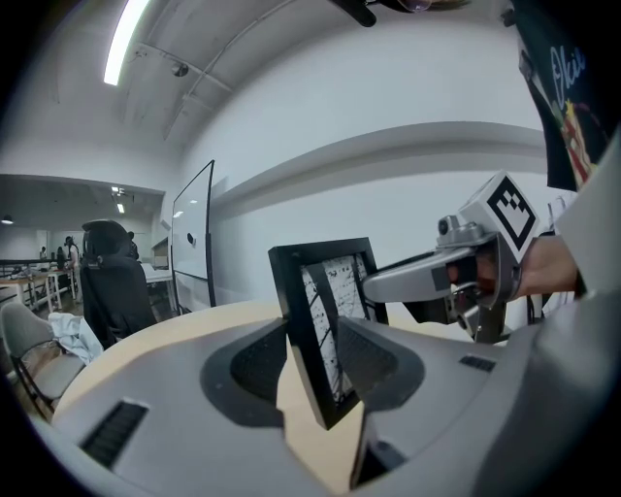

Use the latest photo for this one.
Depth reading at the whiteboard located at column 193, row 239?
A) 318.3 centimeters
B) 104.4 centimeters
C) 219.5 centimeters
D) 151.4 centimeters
B)
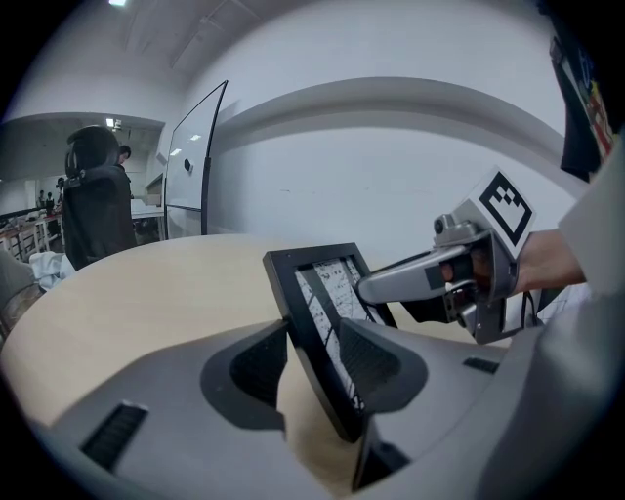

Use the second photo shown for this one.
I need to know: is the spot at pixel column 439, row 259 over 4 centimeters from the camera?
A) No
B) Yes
B)
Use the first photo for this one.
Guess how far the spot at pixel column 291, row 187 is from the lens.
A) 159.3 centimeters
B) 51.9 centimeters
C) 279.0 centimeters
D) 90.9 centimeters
D)
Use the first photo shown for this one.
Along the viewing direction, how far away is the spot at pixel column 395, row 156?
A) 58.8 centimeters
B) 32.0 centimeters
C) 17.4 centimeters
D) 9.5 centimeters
A)
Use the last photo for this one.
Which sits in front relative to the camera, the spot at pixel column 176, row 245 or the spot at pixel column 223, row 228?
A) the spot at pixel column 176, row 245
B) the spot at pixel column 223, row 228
A)
